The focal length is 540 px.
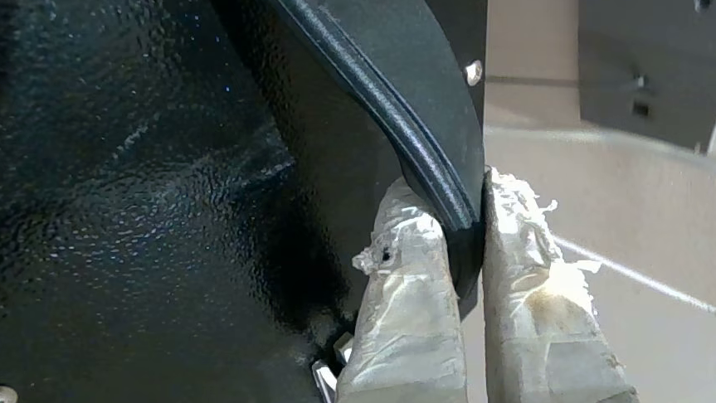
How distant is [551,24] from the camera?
1.157ft

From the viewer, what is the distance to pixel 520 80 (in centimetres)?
41.2

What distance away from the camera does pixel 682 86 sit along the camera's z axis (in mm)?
323

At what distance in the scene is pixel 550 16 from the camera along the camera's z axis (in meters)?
0.346

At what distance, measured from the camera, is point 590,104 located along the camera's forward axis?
387 millimetres

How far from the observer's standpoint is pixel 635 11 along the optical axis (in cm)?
30.5

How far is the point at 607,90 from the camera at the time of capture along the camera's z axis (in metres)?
0.366

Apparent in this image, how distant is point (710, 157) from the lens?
0.352 m
